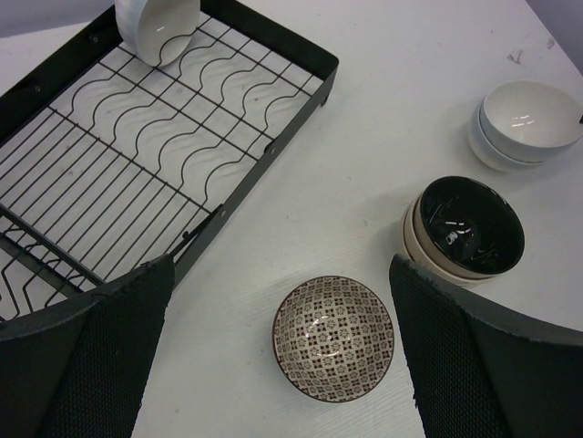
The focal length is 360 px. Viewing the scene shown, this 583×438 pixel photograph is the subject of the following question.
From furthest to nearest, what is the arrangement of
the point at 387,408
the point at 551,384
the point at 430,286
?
the point at 387,408
the point at 430,286
the point at 551,384

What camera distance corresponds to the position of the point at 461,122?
20.87 inches

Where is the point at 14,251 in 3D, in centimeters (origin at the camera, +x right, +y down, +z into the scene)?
(-31.6, 3.3, 39.1)

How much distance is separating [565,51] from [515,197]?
0.340 meters

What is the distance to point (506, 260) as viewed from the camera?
360 mm

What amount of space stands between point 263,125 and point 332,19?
0.787ft

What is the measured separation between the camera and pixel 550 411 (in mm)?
61

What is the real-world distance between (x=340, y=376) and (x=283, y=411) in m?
0.079

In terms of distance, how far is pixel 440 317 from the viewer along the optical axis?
0.101 metres

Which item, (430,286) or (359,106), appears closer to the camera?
(430,286)

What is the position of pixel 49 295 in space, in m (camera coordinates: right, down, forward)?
(-0.277, 0.082, 0.393)

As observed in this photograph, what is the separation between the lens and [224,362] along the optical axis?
39.0cm

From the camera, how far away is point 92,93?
47.5 cm

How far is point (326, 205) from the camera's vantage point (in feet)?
1.525

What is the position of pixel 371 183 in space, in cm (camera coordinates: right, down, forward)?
(10.0, -5.2, 48.2)

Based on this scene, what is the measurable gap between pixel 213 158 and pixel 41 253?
22.7 cm

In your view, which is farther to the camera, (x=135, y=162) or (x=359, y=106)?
(x=359, y=106)

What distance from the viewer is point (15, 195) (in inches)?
16.62

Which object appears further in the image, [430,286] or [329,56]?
[329,56]

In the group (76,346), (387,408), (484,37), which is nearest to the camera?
(76,346)

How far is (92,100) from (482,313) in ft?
1.749

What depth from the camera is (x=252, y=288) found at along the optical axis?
420 mm

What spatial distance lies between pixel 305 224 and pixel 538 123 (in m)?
0.338
